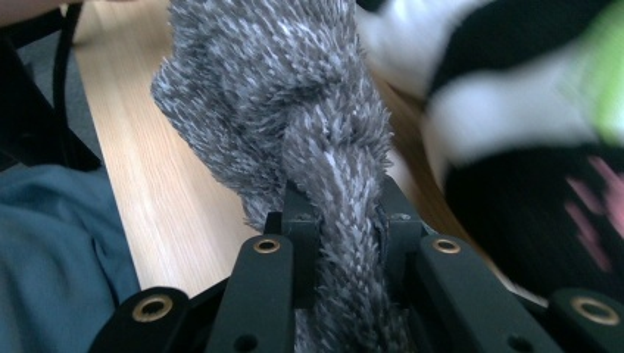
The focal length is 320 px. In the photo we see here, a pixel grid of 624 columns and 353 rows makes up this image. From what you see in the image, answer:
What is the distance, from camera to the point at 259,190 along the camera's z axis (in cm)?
11.9

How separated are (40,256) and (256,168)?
20.4cm

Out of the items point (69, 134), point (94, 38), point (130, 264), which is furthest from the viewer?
point (69, 134)

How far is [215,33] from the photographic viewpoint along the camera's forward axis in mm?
91

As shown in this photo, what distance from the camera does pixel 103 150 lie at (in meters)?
0.240

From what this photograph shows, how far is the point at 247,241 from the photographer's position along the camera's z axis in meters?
0.073

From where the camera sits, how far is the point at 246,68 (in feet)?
0.291

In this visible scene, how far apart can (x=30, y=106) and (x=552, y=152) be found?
0.437 meters

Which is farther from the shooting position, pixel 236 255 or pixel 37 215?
pixel 37 215

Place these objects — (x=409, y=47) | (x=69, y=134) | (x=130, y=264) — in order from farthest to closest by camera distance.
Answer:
(x=69, y=134) > (x=130, y=264) > (x=409, y=47)

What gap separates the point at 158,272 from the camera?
0.660 feet

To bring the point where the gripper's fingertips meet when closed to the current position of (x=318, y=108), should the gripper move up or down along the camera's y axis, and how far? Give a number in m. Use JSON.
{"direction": "up", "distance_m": 0.024}

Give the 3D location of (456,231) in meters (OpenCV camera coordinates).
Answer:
(0.084, 0.032, 0.184)

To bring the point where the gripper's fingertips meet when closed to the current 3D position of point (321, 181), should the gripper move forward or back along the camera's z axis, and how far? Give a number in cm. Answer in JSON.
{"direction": "back", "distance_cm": 3.1}

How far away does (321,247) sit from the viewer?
3.13 inches

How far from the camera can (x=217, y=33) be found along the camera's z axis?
0.091 metres

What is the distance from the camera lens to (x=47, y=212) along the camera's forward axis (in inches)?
9.82

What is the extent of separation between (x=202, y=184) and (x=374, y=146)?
0.525 ft

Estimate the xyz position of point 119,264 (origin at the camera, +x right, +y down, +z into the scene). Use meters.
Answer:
(-0.137, 0.063, 0.228)

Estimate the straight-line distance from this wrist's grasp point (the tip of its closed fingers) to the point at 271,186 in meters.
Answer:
0.023

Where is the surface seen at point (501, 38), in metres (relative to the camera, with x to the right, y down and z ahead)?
(0.072, -0.052, 0.120)

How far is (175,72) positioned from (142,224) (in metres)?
0.147

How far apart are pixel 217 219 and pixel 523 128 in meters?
0.172

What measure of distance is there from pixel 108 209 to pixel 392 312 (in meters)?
0.251

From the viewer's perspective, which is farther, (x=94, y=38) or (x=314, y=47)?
(x=94, y=38)

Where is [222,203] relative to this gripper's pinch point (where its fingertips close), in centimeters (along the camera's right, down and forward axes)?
(-6.7, 1.2, 9.8)
